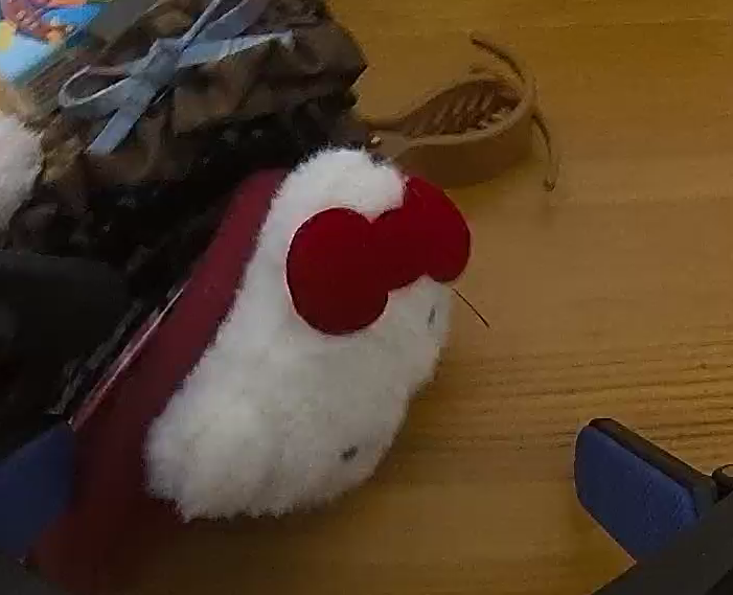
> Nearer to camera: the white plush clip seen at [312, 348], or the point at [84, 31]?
the white plush clip seen at [312, 348]
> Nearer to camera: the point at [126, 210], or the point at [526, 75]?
the point at [126, 210]
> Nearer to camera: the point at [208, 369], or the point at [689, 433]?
the point at [208, 369]
